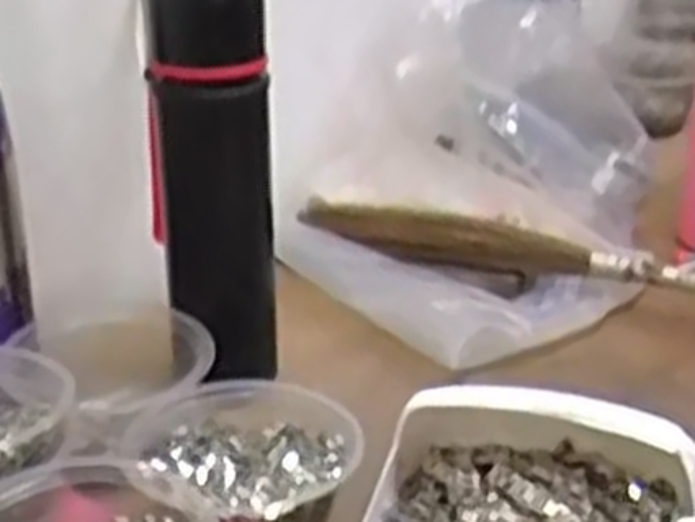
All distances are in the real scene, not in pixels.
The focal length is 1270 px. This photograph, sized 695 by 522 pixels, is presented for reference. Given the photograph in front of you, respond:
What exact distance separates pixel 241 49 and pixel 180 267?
133 millimetres

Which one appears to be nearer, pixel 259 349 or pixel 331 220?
pixel 259 349

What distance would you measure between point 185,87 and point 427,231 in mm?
256

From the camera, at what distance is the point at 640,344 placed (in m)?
0.819

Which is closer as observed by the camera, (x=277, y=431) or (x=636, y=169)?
(x=277, y=431)

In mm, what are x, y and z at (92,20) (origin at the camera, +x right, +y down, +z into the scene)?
(-157, -148, 784)

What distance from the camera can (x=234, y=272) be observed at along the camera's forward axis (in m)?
0.727

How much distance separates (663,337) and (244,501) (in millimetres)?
353

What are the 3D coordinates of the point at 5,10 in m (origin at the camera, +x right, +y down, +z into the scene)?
(-0.200, -0.146, 0.744)

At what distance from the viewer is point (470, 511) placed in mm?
578

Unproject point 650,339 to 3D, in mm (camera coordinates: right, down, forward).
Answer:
(196, 51, 823)

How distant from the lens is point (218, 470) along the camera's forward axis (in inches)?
24.98

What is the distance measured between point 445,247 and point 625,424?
12.99 inches

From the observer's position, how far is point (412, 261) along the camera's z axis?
2.882 ft

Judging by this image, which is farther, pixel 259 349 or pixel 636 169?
pixel 636 169

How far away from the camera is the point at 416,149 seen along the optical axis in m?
1.001

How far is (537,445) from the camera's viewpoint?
622 mm

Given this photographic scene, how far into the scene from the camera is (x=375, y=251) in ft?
2.833

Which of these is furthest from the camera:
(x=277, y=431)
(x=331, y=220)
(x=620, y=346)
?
(x=331, y=220)

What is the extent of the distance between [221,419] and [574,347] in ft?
0.840

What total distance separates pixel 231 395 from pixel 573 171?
420 millimetres

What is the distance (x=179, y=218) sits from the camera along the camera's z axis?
2.354 feet

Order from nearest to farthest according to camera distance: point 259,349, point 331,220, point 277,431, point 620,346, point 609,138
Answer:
point 277,431 < point 259,349 < point 620,346 < point 331,220 < point 609,138
